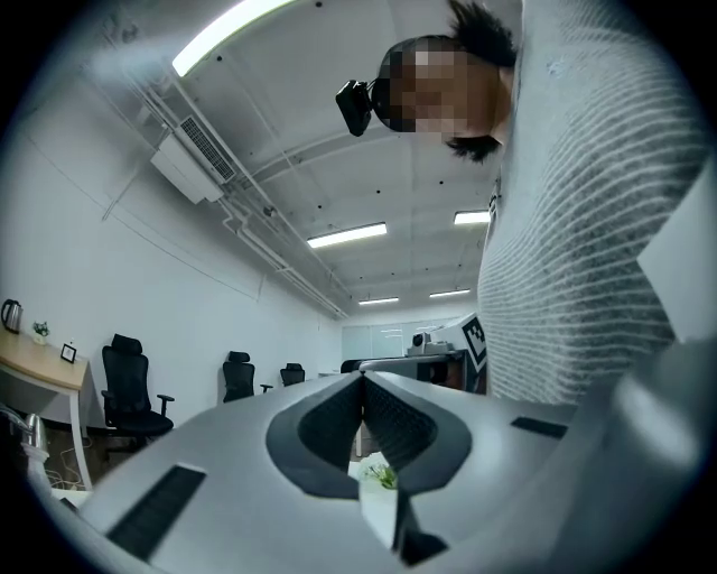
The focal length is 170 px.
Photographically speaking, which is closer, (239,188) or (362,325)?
(239,188)

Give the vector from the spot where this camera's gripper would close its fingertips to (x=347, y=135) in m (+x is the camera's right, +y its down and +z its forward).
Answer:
(-0.128, -1.821, 1.469)

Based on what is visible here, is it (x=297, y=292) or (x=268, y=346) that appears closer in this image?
(x=268, y=346)

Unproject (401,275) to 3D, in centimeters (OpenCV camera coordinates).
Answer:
(104.7, -28.0, 400.6)

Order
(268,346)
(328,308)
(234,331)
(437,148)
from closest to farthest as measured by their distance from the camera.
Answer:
(437,148), (234,331), (268,346), (328,308)

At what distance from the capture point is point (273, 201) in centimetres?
242.6

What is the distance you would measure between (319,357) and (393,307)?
252.1 cm

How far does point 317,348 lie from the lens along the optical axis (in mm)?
4026

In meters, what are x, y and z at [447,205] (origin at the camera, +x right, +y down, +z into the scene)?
(1.418, -1.290, 2.360)

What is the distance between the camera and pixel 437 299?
471.1cm

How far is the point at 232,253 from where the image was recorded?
7.564 ft

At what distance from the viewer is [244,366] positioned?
2116 millimetres

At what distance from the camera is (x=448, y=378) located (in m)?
0.173

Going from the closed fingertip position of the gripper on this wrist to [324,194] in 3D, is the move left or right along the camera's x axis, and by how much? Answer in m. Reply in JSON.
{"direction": "left", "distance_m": 0.521}

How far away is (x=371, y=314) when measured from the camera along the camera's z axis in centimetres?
505.8

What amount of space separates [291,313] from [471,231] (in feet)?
12.786

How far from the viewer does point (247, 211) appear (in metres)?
2.010

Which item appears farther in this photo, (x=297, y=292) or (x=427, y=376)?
(x=297, y=292)

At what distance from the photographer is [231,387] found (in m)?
1.841

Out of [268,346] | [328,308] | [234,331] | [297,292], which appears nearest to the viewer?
[234,331]

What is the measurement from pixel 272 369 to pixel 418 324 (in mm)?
3718

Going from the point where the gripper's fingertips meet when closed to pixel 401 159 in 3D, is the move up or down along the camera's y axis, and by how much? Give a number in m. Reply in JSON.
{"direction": "up", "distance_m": 1.695}

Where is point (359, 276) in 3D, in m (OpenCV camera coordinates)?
(0.020, -0.256, 4.119)

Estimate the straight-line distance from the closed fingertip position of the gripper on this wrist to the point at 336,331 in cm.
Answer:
505.1

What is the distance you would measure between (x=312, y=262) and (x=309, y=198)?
58.97 inches

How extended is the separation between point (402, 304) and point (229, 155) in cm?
499.1

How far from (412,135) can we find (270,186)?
6.886ft
